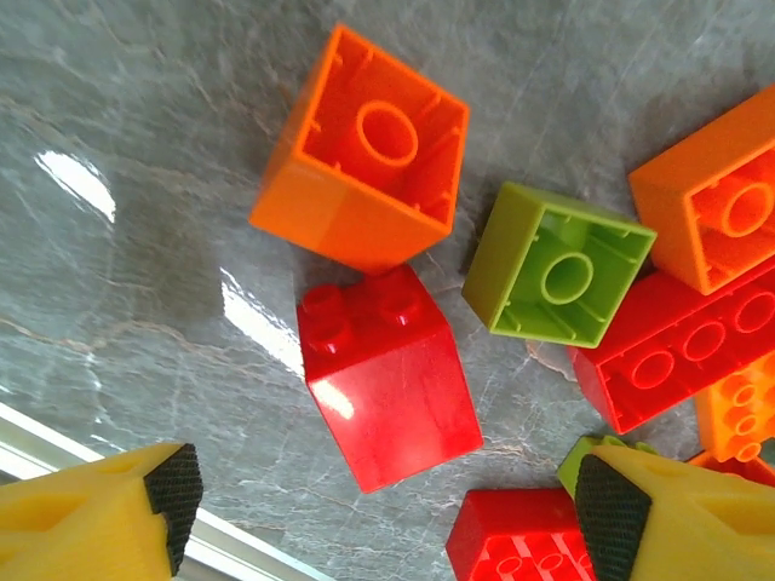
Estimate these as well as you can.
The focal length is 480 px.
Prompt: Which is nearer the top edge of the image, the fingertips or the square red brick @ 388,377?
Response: The square red brick @ 388,377 is closer to the top edge than the fingertips.

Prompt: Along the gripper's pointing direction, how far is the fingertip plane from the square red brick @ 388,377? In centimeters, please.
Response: It's 1.2cm.

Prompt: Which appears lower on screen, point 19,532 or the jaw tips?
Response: Point 19,532 is lower in the photo.

